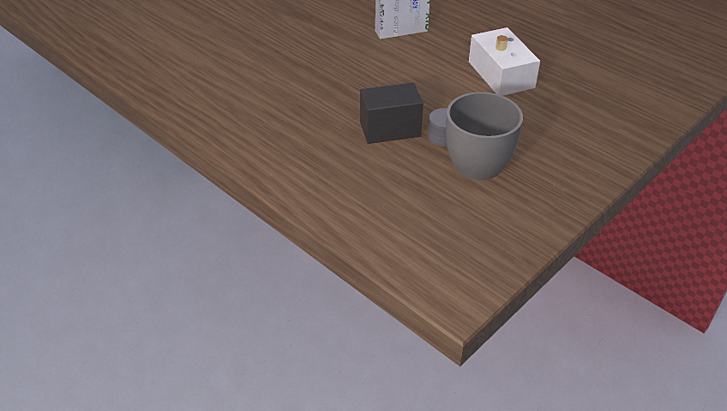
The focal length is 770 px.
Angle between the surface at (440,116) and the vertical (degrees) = 90 degrees
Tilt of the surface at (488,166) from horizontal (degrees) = 78 degrees
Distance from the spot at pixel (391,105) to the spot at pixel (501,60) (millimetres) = 149 mm
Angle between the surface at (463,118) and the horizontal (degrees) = 84 degrees
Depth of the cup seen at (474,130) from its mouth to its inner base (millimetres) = 55 mm
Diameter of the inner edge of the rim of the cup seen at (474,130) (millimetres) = 64 mm
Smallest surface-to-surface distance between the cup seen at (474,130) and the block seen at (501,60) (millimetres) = 81 mm
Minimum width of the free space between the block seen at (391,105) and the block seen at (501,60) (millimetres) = 100 mm
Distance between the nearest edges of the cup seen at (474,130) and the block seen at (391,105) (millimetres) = 32 mm
